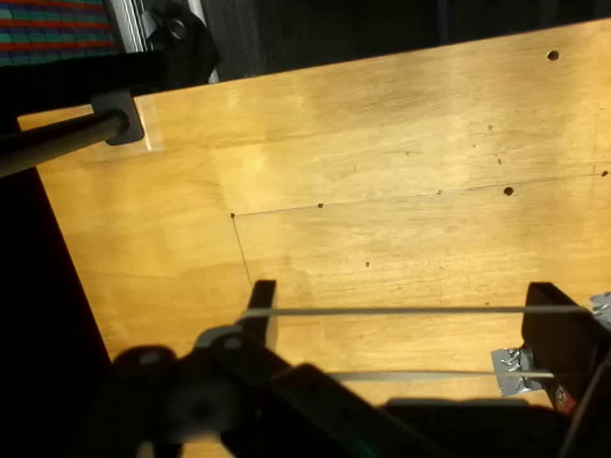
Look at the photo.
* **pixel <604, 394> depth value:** 3 in
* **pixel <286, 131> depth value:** 19 in
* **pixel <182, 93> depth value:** 19 in
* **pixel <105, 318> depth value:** 25 in
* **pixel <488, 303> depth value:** 20 in
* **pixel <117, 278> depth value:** 23 in
